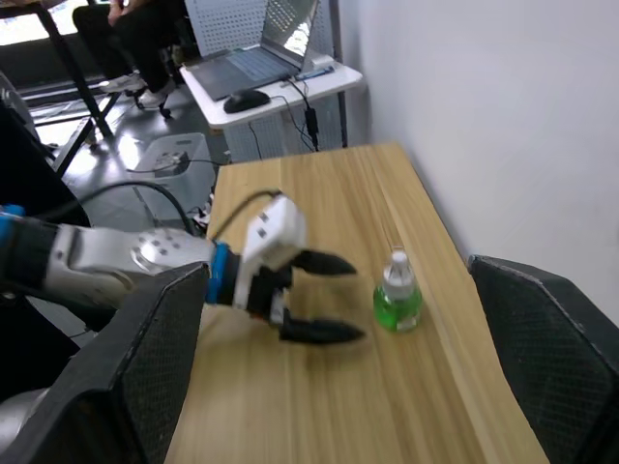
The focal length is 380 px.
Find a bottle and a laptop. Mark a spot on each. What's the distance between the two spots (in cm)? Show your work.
Bottle: at (396, 296), depth ≈ 32.7 cm
Laptop: at (261, 58), depth ≈ 110.7 cm
Gap across the image ≈ 61.7 cm
Depth gap = 110.7 - 32.7 = 78.0 cm
Straight-line distance = sqrt(gap across the image^2 + depth gap^2) = sqrt(61.7^2 + 78.0^2) = 99.5 cm
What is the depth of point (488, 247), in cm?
40.0
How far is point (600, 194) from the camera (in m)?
0.233
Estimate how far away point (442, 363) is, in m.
0.314
